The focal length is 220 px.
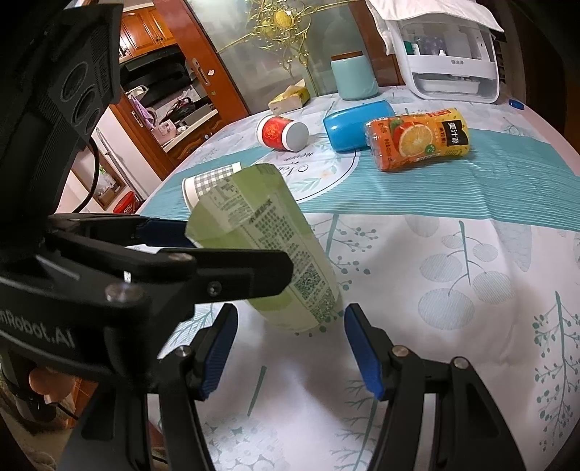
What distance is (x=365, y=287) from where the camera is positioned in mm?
161

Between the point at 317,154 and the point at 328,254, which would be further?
the point at 317,154

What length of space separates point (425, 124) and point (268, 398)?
0.299 m

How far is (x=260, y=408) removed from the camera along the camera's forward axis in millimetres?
128

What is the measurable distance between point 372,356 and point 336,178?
232 mm

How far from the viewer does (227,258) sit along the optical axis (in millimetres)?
73

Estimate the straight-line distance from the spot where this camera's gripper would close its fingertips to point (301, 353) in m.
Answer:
0.042

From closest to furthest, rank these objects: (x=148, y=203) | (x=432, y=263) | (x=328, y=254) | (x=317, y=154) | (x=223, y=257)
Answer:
1. (x=223, y=257)
2. (x=432, y=263)
3. (x=328, y=254)
4. (x=317, y=154)
5. (x=148, y=203)

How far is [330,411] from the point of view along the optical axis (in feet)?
0.369

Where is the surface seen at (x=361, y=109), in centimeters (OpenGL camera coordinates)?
(9.9, 19.6, -25.5)

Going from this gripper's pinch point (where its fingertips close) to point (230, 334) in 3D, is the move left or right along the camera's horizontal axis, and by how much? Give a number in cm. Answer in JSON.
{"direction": "left", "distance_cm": 3.2}

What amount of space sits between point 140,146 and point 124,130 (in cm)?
23.0

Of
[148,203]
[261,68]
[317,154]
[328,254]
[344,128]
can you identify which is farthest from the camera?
[261,68]

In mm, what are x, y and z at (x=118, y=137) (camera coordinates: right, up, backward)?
(-1231, 804, -1071)

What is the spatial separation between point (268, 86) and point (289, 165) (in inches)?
23.67

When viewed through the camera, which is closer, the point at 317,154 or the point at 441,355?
the point at 441,355

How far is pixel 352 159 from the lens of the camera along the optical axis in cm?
27.6

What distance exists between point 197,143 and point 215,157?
123.9cm

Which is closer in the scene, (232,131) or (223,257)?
(223,257)

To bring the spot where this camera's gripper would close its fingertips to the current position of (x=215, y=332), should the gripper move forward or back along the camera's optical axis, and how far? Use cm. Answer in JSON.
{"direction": "back", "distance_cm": 3.8}

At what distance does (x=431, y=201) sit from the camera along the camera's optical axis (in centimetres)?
18.5

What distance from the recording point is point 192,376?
68 mm

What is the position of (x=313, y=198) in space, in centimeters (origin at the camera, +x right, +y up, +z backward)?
(2.6, 6.1, -25.7)

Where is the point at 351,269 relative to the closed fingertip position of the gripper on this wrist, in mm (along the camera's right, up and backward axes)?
(49, 20, -47)

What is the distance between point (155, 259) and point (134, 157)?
173.3 centimetres

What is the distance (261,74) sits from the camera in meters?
0.636

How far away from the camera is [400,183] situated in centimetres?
21.7
